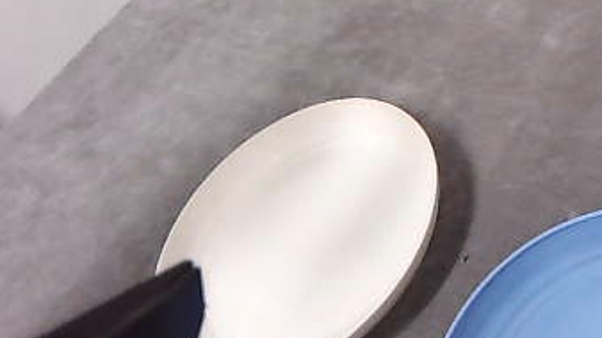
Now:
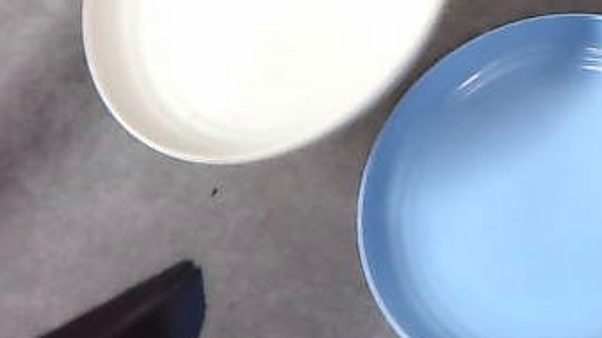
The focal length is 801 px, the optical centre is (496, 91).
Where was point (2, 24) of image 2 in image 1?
[118, 181]
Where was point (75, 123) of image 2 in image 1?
hidden
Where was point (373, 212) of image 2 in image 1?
out of view
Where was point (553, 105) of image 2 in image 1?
out of view
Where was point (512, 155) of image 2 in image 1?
out of view
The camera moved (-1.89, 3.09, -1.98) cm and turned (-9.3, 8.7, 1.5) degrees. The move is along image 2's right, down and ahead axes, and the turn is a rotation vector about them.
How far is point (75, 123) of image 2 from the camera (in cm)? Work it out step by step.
In image 1: hidden, so can't triangulate
Depth ≈ 53.4 cm
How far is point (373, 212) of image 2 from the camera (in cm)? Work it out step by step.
In image 1: out of view, so can't triangulate
Depth ≈ 41.6 cm
